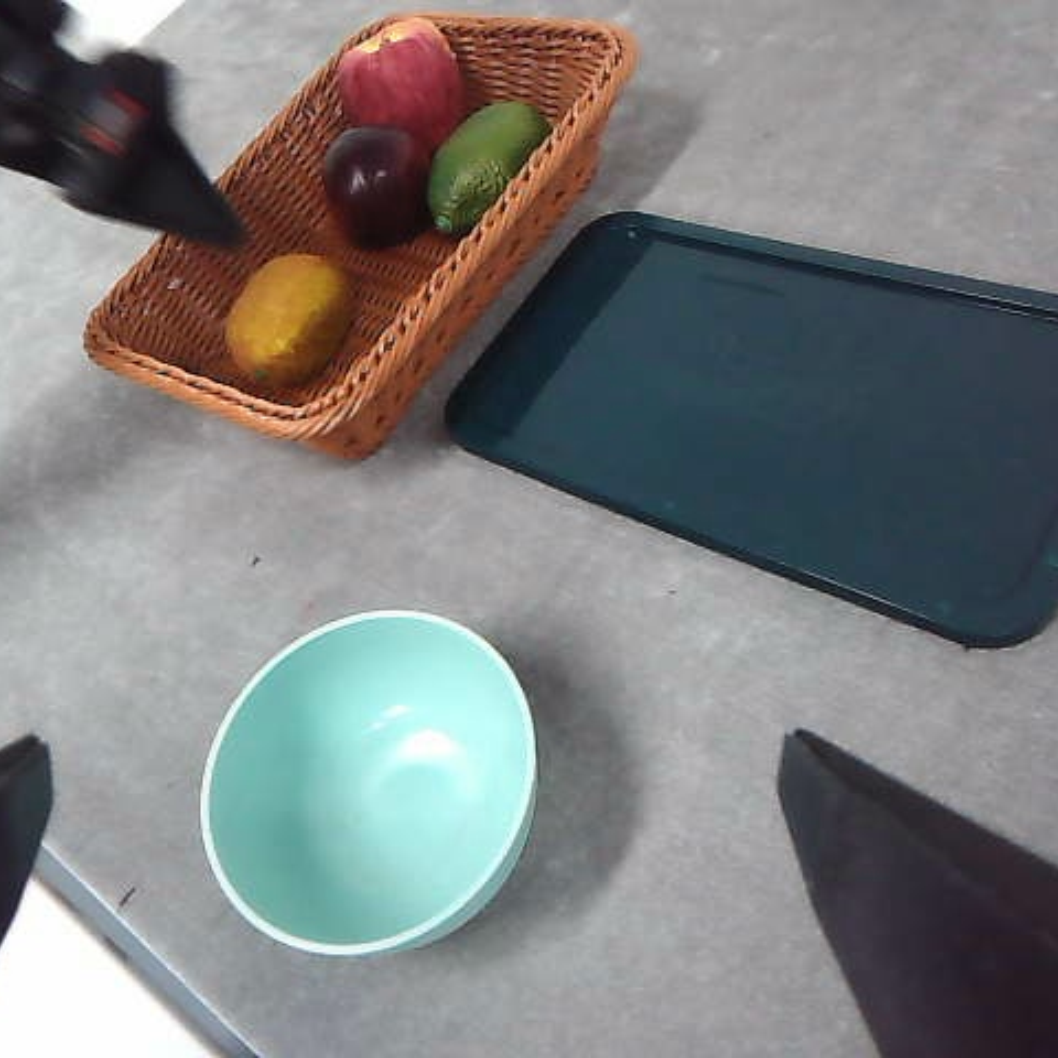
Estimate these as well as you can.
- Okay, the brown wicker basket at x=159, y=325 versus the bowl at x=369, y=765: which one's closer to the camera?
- The bowl
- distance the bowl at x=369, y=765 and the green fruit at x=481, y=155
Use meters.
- 0.305 meters
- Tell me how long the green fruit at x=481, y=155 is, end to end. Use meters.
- 0.072 meters
